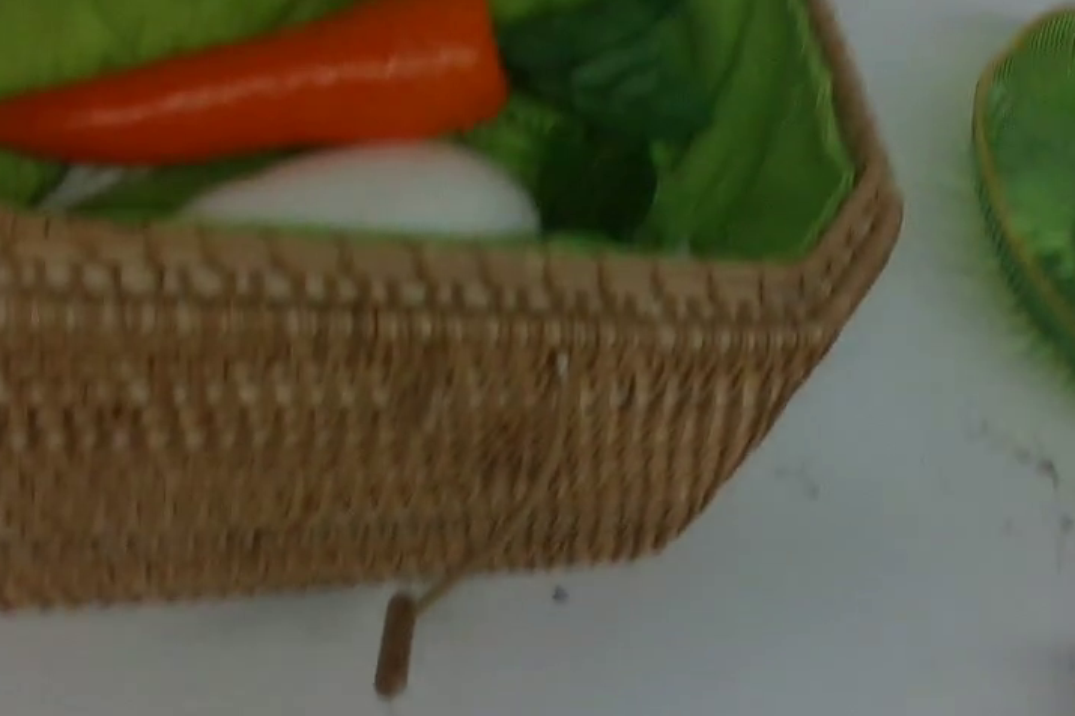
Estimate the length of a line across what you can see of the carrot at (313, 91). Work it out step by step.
Actual span ≈ 12.7 cm
Opposite edges: (65, 160), (495, 42)
Span in pixels = sqrt((495 - 65)^2 + (160 - 42)^2) = 446 px
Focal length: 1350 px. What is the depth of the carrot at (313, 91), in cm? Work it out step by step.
Depth = focal length * actual span / span in pixels = 1350 * 12.7 / 446 = 38.4 cm
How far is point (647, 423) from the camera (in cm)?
35.0
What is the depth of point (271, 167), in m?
0.399
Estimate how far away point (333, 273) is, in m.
0.282
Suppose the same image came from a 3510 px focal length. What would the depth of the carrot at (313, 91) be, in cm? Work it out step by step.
Depth = focal length * actual span / span in pixels = 3510 * 12.7 / 446 = 99.9 cm
